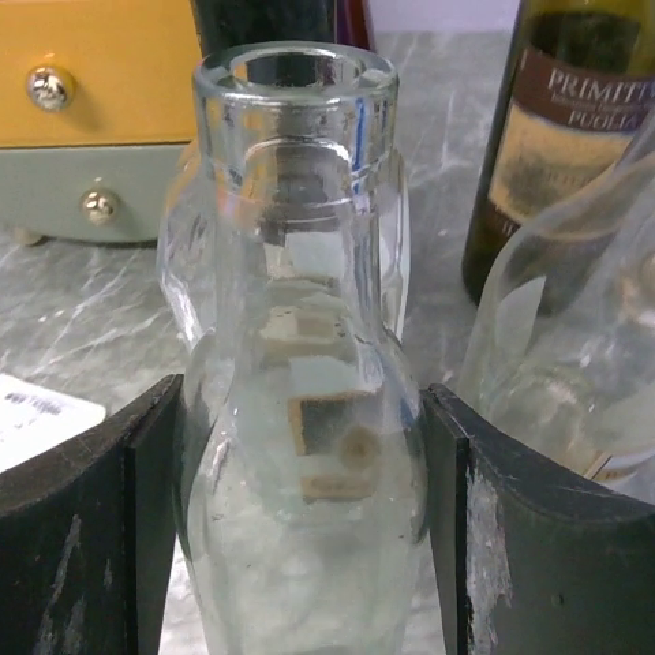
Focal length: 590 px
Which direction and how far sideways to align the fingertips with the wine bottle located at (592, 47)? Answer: Right: 10.6 centimetres.
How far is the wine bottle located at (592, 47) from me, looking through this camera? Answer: ~22.8 centimetres.
